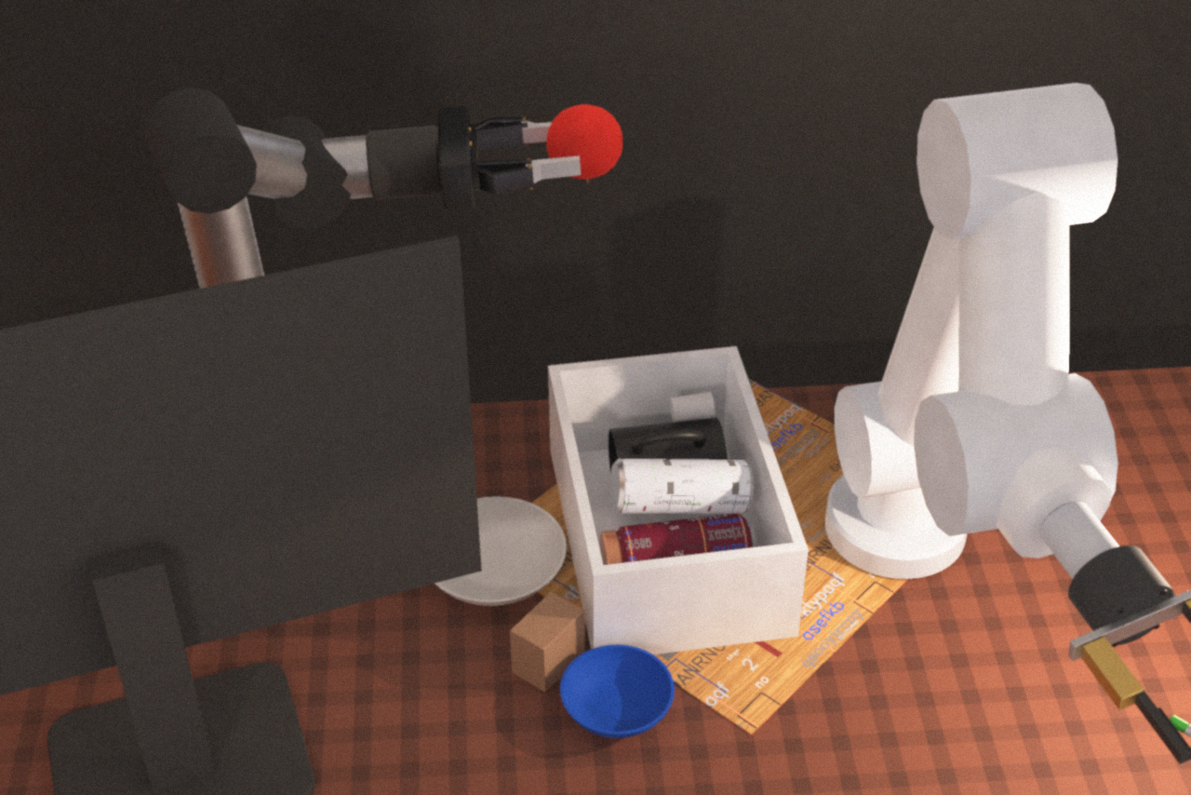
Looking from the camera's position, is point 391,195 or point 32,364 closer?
point 32,364

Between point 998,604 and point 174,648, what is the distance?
794 mm

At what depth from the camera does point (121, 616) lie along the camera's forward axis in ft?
4.412

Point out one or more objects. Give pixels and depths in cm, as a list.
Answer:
- box (547,640): 155.0 cm

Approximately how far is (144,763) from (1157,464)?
1.084 m

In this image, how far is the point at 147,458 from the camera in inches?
50.71

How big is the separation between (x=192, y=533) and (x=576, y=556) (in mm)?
441

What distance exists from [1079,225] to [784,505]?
84.8cm

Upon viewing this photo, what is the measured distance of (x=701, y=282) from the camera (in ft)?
7.360

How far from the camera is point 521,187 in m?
1.642

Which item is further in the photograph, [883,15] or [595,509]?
[883,15]

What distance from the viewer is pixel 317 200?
166.1 cm

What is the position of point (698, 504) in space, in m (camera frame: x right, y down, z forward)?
(0.100, 0.104, 1.642)

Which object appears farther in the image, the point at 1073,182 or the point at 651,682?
the point at 651,682

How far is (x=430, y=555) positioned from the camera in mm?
1460

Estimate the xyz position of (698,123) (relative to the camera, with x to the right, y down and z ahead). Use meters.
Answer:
(0.127, -0.338, 2.082)

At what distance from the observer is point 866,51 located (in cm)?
203.4

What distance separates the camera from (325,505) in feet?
4.531
